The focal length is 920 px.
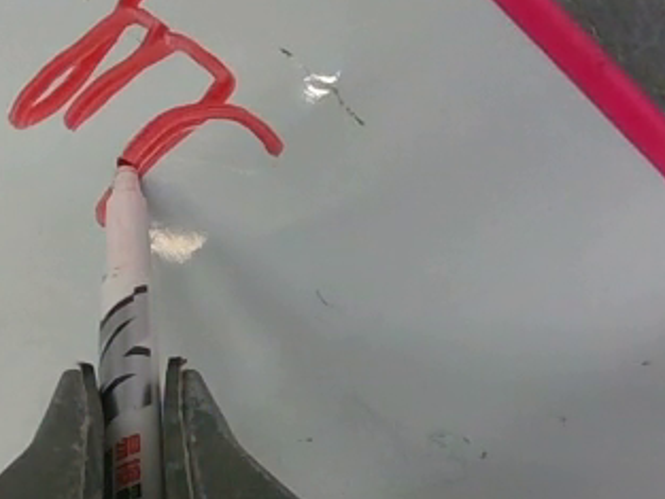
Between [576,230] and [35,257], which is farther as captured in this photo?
[35,257]

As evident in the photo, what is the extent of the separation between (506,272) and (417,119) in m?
0.03

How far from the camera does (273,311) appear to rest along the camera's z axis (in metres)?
0.18

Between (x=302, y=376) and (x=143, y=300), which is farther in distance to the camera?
(x=302, y=376)

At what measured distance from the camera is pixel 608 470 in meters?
0.18

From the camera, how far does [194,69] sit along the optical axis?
0.17 m

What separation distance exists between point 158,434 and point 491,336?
0.09m

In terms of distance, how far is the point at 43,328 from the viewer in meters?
0.20

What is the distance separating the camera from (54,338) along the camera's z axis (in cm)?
20.0

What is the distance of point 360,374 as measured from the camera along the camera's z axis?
0.19 meters

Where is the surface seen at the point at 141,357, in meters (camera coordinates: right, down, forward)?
(-0.029, 0.016, 0.134)

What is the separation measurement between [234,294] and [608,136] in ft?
0.24

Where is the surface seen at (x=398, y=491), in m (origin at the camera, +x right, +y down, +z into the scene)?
(0.013, 0.050, 0.195)

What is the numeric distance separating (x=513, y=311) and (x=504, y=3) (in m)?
0.05

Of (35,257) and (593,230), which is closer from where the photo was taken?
(593,230)

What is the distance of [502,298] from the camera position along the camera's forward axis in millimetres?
174

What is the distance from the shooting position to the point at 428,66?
160 millimetres
